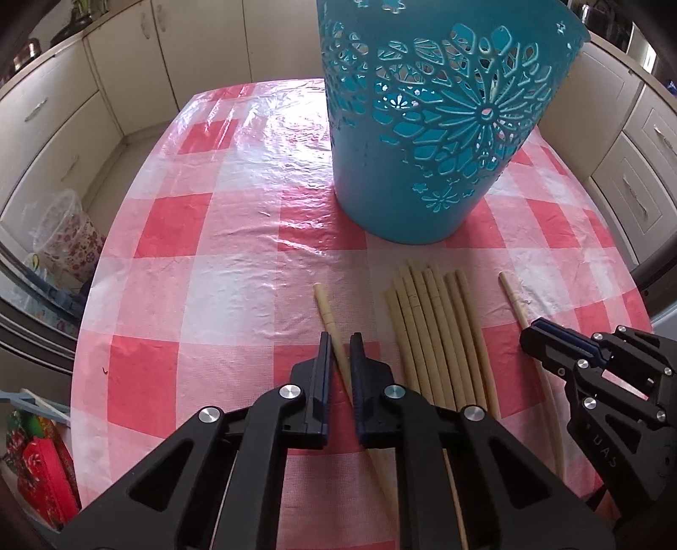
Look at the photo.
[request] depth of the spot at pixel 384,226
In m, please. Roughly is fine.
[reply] 0.15 metres.
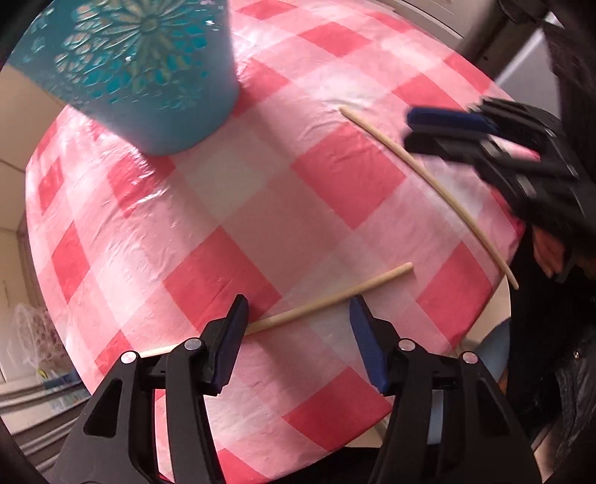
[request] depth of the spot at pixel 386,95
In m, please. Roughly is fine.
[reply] 0.14 metres.
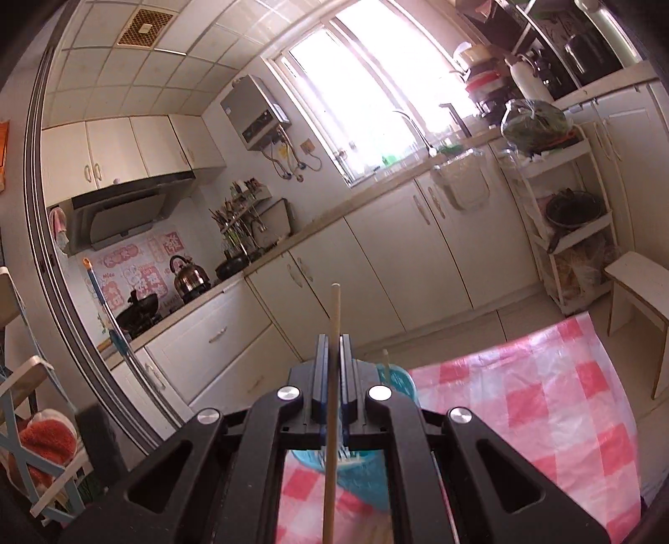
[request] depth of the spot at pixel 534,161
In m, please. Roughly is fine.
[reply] 0.55 metres.
